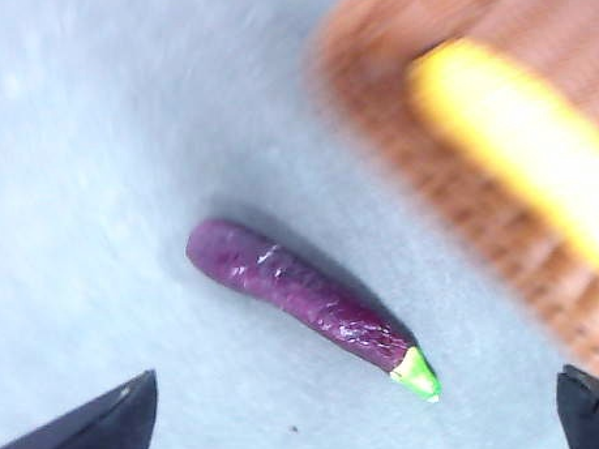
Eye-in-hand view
<question>Where is the yellow vegetable at column 547, row 155 relative to my fingertips, in my own frame, in cm?</question>
<answer>right 8.5cm, up 2.5cm and forward 15.6cm</answer>
